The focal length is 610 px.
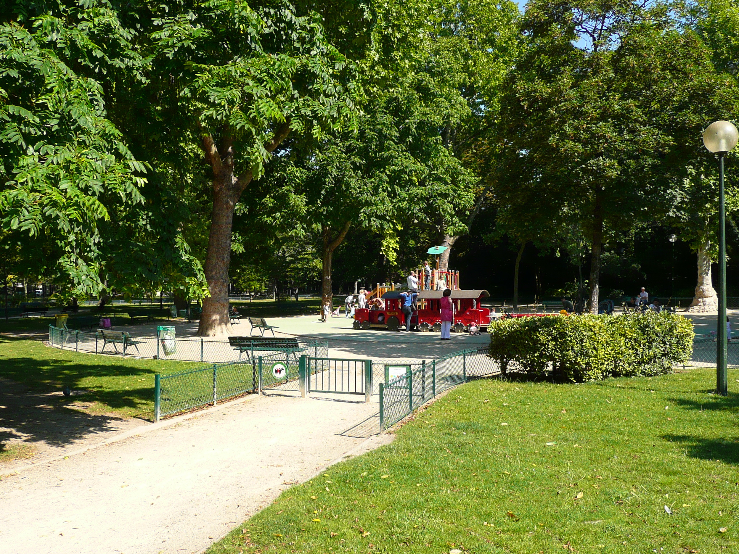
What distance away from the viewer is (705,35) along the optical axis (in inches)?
1480

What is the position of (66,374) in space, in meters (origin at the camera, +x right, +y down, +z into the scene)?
(-7.77, 2.50, 15.49)

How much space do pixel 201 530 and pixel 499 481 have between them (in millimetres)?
3129

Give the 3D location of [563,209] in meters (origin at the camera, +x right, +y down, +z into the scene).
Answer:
(6.39, -2.24, 20.23)

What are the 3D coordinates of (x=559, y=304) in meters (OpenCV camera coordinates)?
(13.18, 1.88, 42.66)

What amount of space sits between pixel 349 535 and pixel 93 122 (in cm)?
589

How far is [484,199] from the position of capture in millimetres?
45499

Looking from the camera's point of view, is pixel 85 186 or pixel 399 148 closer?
pixel 85 186

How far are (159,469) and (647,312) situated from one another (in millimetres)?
11265

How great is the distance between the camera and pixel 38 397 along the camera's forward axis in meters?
12.5

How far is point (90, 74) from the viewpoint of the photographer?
10.1 meters

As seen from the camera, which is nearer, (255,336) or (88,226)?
(88,226)

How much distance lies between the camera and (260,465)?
25.9 feet

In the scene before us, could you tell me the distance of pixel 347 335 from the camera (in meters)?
24.6

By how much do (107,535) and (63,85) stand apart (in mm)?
5264

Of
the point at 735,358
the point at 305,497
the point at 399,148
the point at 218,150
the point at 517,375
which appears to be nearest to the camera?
the point at 305,497

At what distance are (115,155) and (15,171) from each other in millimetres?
2527

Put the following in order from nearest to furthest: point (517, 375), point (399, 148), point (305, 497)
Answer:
point (305, 497) < point (517, 375) < point (399, 148)

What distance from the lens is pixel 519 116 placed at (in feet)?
65.3

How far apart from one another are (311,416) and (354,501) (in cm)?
457

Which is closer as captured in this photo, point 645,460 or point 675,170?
point 645,460

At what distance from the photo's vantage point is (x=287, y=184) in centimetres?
3150

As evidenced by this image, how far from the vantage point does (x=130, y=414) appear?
11.0 meters
